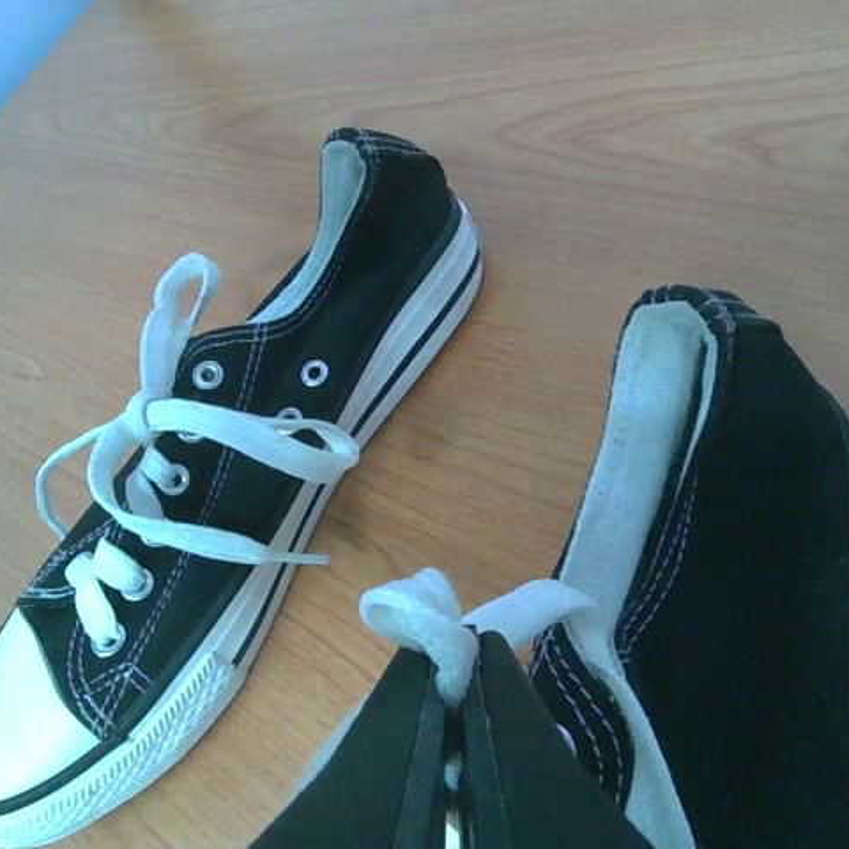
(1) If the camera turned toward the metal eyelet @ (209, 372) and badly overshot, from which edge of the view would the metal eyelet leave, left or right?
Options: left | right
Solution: right
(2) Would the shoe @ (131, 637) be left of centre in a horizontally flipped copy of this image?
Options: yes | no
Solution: no
